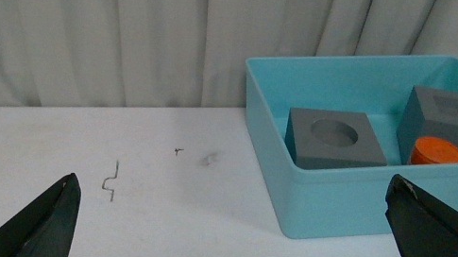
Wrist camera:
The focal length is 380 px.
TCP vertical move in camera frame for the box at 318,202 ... down
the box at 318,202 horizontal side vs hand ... right
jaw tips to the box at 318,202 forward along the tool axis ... 186 millimeters
